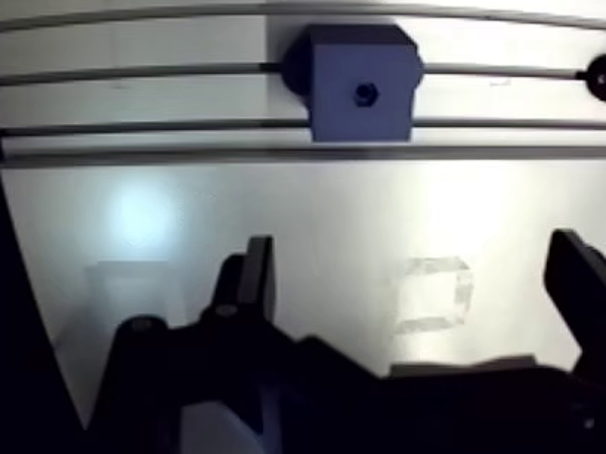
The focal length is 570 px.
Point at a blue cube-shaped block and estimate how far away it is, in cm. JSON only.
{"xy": [352, 67], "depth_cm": 39.6}
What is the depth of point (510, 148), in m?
0.511
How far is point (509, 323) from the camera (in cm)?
60.2
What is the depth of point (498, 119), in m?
0.501
